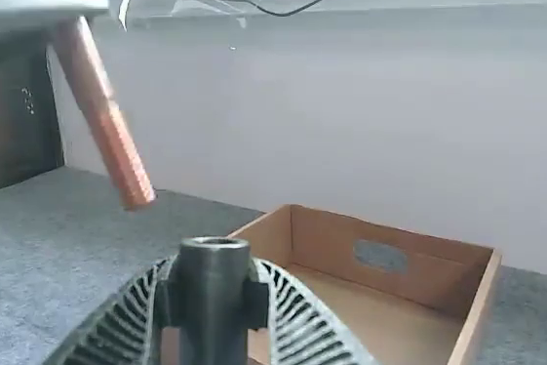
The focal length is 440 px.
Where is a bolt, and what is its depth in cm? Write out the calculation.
Position in the image: (102, 115)
Endpoints: (65, 23), (139, 206)
Size in pixels = √((139 - 65)² + (206 - 23)²) = 197 px
Real size ≈ 5.1 cm
Depth = focal length · real size / size in pixels = 440 · 5.1 / 197 = 11.4 cm
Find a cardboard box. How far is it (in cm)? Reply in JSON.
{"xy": [337, 238], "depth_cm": 42.6}
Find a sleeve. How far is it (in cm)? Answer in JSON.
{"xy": [209, 310], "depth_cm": 11.0}
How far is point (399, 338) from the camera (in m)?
0.352
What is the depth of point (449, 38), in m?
0.418
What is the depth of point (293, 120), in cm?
54.0
